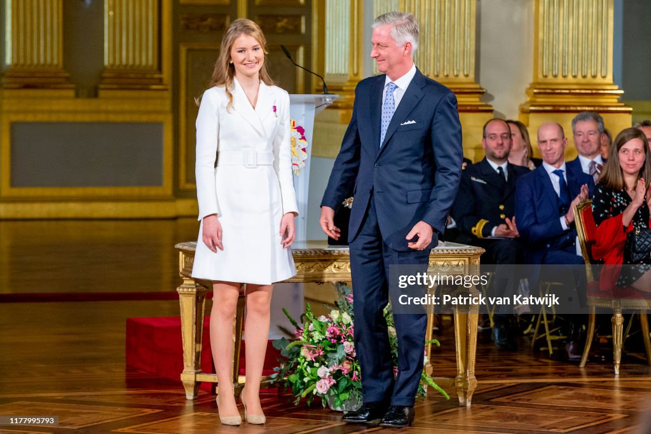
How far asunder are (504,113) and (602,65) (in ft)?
2.64

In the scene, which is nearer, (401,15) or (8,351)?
(401,15)

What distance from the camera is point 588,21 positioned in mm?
14742

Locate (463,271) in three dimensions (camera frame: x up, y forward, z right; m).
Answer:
(-0.23, 8.70, 0.60)

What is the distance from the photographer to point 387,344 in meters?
7.91

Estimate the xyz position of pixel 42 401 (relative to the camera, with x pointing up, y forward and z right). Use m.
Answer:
(-0.79, 8.55, -1.21)

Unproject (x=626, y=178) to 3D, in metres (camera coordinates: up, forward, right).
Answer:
(0.20, 10.70, 1.61)

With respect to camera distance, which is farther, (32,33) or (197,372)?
(32,33)

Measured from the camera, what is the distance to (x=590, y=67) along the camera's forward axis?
14.8m

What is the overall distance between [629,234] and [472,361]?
2.15 m

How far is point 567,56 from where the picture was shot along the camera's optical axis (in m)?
14.8

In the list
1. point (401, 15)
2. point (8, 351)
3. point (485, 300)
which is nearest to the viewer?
point (401, 15)

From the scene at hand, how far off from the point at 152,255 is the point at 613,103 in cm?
590

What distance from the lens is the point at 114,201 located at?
86.4 ft

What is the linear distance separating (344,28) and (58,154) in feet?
39.6

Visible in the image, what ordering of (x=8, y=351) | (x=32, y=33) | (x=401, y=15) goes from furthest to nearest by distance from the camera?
(x=32, y=33) → (x=8, y=351) → (x=401, y=15)

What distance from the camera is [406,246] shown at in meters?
7.55

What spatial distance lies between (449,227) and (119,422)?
16.4ft

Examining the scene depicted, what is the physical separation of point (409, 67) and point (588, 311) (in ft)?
11.2

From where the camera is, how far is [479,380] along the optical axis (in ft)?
31.8

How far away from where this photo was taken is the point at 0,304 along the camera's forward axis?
13781mm

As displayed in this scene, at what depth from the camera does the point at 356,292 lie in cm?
775

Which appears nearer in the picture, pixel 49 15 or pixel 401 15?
pixel 401 15
